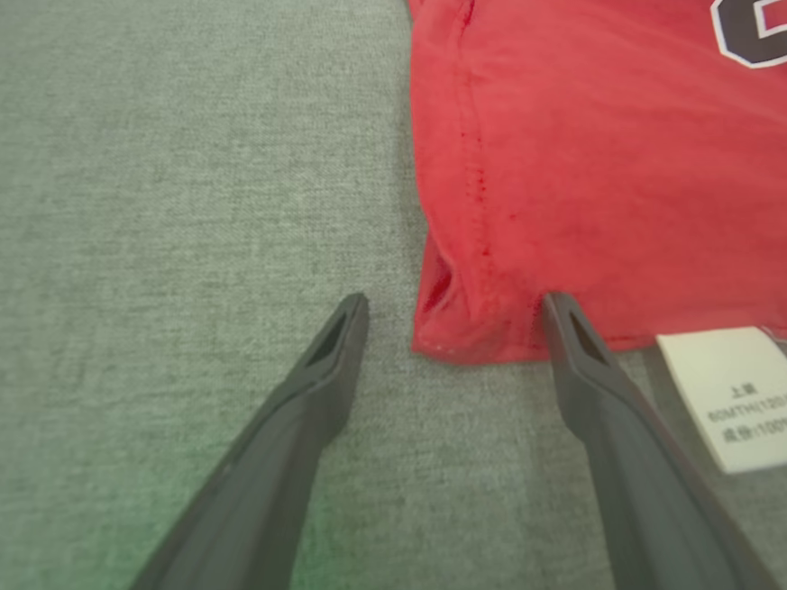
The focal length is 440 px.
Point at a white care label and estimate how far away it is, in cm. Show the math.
Location: (744, 396)
Edges: (715, 330), (784, 464)
Span in pixels = sqrt((784 - 715)^2 + (464 - 330)^2) = 151 px
Physical span ≈ 3.3 cm
Distance from the camera = focal length * physical span / span in pixels = 440 * 3.3 / 151 = 9.6 cm
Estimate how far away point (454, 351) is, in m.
0.098
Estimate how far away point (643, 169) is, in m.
0.126
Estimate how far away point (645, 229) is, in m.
0.118
